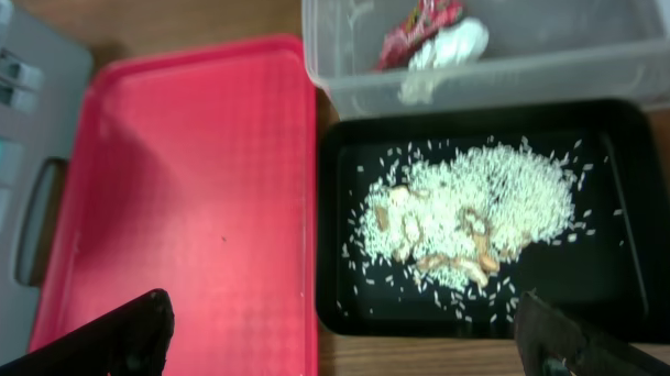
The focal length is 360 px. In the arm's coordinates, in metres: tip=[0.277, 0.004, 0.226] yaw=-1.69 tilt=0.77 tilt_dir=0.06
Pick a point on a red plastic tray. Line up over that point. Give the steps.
Red plastic tray: at (186, 221)
Spot straight below the gripper: (390, 300)
Error right in the picture ~ -0.212 m
Error up in the picture ~ 0.078 m
Picture right, in the arm's axes = (cos(yaw), sin(yaw)) = (cos(-1.69), sin(-1.69)) = (-0.119, -0.993)
Picture up, in the arm's axes = (-sin(yaw), cos(yaw)) = (0.993, -0.119)
Move = error right * picture right + error up * picture up = -0.212 * (-0.119, -0.993) + 0.078 * (0.993, -0.119) = (0.103, 0.201) m
Goal = tip + move = (0.277, 0.004) + (0.103, 0.201) = (0.380, 0.205) m
Length of the move = sqrt(0.103**2 + 0.201**2) = 0.226 m
Lined up before the move (within 0.02 m)? 0.226 >= 0.02, so no
